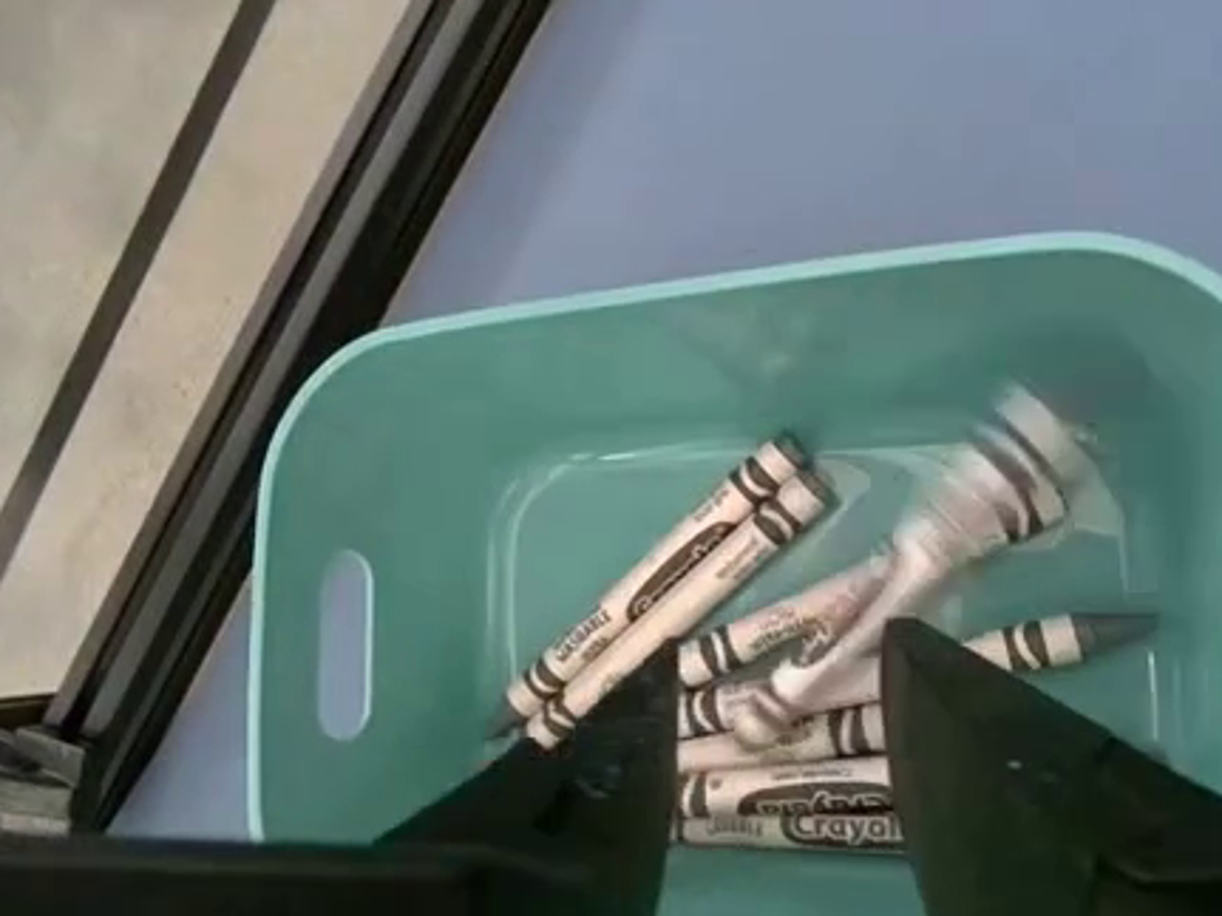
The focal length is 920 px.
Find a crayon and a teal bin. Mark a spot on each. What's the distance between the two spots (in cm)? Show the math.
Crayon: pixel (764, 472), depth ≈ 17.9 cm
Teal bin: pixel (506, 440), depth ≈ 18.6 cm
Offset in the image plane ≈ 5.2 cm
Depth offset = 18.6 - 17.9 = 0.7 cm
Distance = √(offset in the image plane² + depth offset²) = √(5.2² + 0.7²) = 5.2 cm
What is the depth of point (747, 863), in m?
0.177
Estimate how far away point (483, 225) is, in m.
0.218
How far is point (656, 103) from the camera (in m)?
0.205
